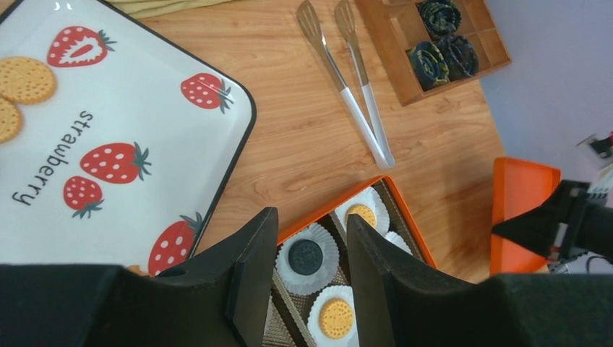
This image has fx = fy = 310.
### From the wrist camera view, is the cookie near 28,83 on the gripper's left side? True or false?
true

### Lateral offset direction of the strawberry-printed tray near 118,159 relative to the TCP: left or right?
left

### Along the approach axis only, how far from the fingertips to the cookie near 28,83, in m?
approximately 0.179 metres

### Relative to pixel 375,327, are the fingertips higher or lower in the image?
higher

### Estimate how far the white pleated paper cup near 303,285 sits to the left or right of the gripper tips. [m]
left: 0.011 metres

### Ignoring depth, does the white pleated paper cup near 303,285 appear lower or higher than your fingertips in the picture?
lower

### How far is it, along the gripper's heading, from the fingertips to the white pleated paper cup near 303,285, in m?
approximately 0.064 metres

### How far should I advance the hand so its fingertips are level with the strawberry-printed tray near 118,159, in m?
approximately 0.145 metres

